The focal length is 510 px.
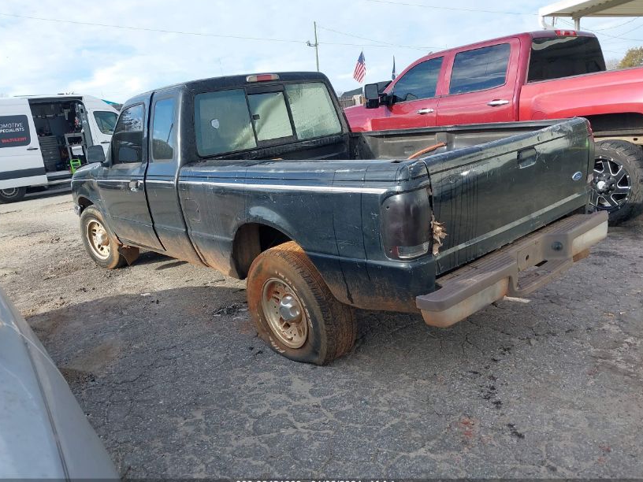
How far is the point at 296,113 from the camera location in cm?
451

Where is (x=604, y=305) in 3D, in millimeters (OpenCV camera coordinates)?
(2095, 481, 3754)

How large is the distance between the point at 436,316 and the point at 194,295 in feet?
9.75

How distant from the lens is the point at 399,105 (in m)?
7.04

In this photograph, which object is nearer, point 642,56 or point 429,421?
point 429,421

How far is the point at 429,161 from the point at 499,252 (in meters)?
0.82

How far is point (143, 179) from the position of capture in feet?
14.2

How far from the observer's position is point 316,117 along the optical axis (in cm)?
469

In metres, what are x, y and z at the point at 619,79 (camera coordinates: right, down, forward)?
(2.93, -1.59, 4.99)

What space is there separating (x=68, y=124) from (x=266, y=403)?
15.9 metres

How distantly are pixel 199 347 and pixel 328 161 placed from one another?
5.83 ft

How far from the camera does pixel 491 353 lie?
3250 millimetres

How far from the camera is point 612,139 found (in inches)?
212

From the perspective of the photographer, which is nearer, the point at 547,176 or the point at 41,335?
the point at 547,176

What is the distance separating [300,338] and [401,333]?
30.4 inches

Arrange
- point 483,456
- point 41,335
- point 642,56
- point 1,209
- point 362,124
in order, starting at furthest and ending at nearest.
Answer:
point 642,56 → point 1,209 → point 362,124 → point 41,335 → point 483,456

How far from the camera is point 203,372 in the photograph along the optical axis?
340cm

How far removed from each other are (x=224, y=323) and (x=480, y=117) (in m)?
3.96

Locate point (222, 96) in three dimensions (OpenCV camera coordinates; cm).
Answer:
(-78, -114, 403)

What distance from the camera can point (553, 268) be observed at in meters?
3.11

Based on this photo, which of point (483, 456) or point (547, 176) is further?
point (547, 176)

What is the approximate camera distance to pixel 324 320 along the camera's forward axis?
10.0 ft

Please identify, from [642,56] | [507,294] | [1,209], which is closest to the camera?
[507,294]
